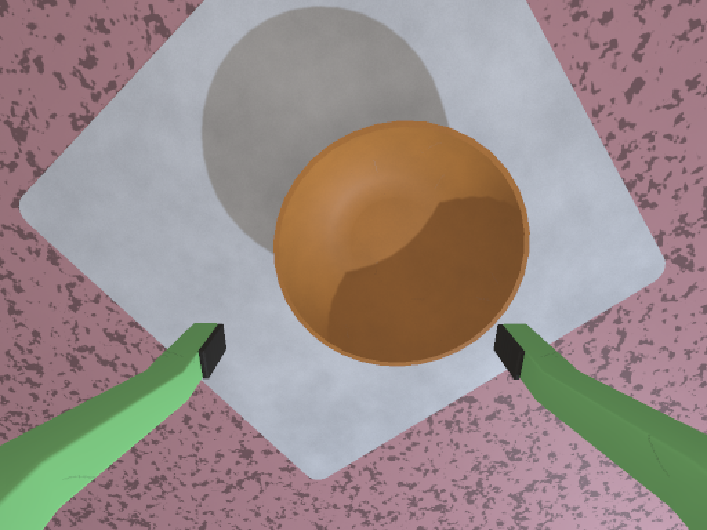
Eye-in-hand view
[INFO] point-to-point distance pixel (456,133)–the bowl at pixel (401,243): 3.1 in
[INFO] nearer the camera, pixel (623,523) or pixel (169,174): pixel (169,174)
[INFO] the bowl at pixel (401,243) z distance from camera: 9.0 in
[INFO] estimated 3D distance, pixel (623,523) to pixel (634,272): 9.9 in
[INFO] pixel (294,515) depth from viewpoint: 12.5 in
